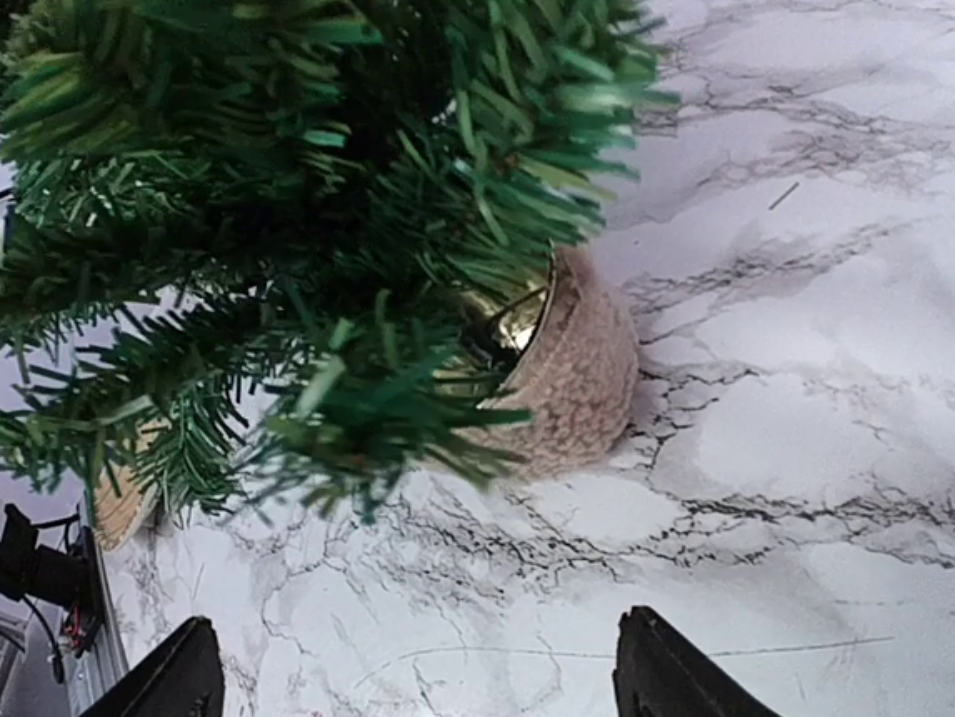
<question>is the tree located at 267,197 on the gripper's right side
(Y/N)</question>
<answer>N</answer>
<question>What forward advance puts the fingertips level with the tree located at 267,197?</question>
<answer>6.0 centimetres</answer>
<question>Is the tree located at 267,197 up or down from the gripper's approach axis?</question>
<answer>up</answer>
